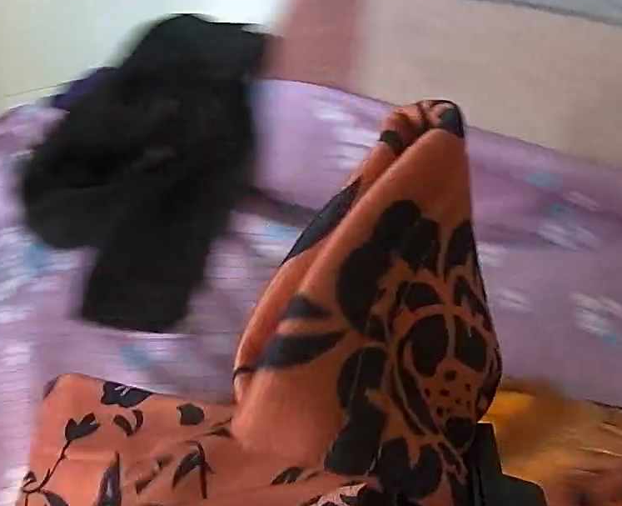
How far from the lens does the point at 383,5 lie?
1.679 ft

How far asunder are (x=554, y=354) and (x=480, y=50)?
1.034 ft

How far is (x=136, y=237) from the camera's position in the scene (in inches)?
17.76

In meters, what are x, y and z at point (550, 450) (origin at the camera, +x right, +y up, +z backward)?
(0.165, -0.140, -0.313)

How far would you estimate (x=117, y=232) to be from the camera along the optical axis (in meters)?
0.441

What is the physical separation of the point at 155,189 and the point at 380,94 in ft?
0.755

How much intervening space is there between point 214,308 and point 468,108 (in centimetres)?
30.0

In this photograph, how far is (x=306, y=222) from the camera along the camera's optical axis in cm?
50.3

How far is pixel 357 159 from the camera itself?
19.70 inches

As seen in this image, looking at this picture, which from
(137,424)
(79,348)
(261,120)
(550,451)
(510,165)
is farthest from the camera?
(261,120)

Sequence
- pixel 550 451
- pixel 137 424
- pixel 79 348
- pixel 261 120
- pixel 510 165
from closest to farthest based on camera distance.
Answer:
pixel 550 451
pixel 137 424
pixel 79 348
pixel 510 165
pixel 261 120

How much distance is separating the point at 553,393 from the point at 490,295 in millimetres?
116

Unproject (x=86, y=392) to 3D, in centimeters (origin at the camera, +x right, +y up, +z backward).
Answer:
(-18.5, -10.2, -37.1)

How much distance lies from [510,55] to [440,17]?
3.43 inches

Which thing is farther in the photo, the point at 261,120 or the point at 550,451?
the point at 261,120

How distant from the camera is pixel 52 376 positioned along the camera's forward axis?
39.2 cm

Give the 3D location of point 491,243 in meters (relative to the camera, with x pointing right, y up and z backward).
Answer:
(0.174, 0.010, -0.474)

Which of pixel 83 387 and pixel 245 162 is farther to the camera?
pixel 245 162

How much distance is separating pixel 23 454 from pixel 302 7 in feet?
1.730

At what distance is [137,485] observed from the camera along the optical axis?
30.6 centimetres

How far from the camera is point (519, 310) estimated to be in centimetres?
42.5

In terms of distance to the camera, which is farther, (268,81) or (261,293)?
(268,81)

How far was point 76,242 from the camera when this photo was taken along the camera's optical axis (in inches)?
17.63
